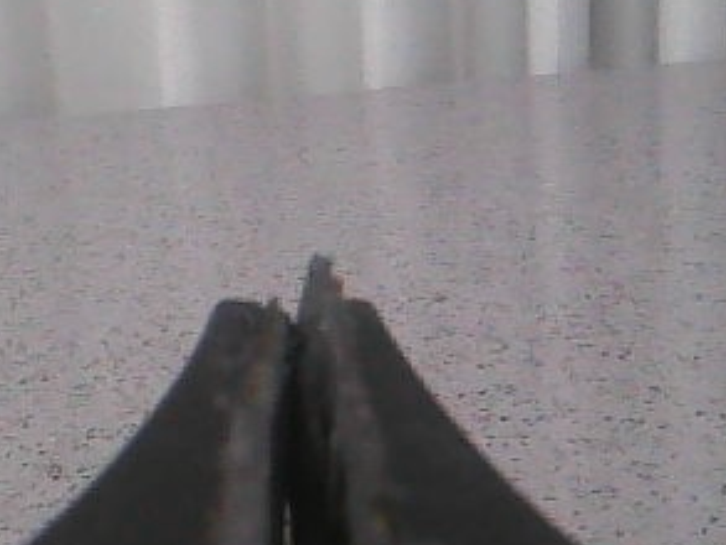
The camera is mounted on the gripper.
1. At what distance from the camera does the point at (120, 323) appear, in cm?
44.4 centimeters
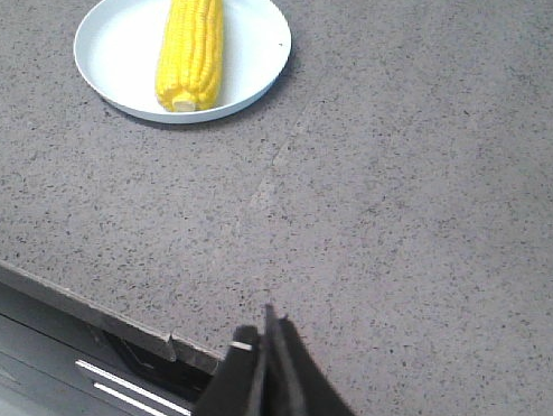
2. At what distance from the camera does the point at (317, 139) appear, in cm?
43.9 centimeters
